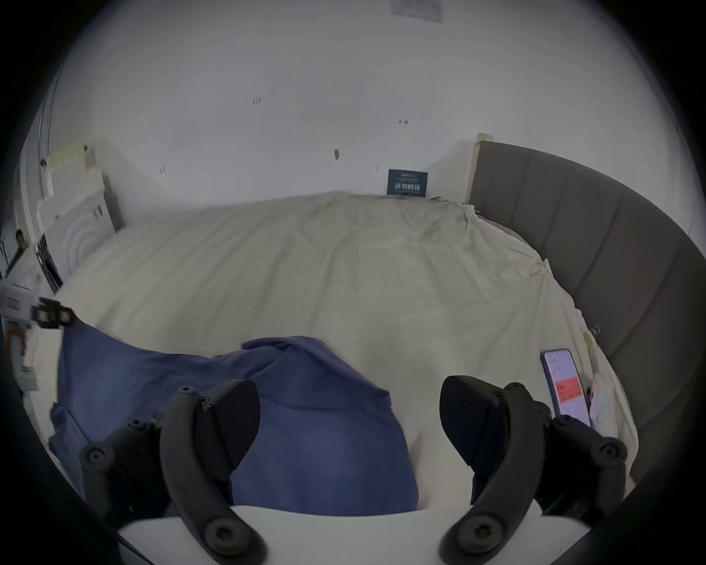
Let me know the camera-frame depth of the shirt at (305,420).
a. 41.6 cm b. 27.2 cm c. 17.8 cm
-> c.
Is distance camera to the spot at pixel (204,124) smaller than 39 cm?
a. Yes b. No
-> b.
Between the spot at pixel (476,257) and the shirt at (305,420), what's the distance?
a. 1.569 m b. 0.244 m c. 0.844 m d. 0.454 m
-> d.
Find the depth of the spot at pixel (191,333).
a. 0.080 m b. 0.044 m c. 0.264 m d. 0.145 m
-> c.
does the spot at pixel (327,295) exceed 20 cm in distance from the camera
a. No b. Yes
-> b.
